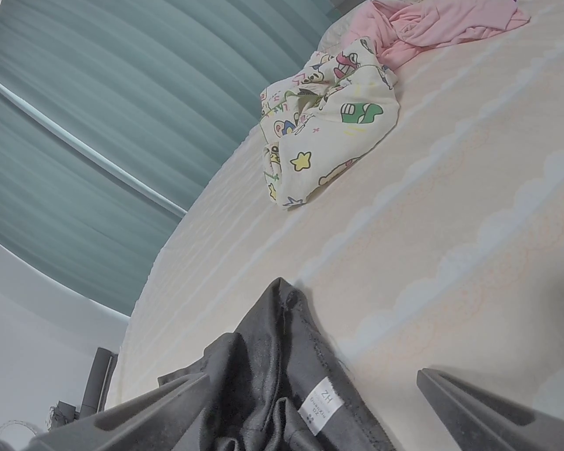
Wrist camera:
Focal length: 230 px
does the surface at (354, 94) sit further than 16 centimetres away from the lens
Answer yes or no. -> yes
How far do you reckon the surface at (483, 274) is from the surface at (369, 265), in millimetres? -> 70 millimetres
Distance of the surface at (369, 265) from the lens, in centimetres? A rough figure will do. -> 14 centimetres
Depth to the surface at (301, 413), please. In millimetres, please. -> 94 millimetres
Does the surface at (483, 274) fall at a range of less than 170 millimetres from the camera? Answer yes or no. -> yes
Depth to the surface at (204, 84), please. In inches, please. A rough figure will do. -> 51 inches
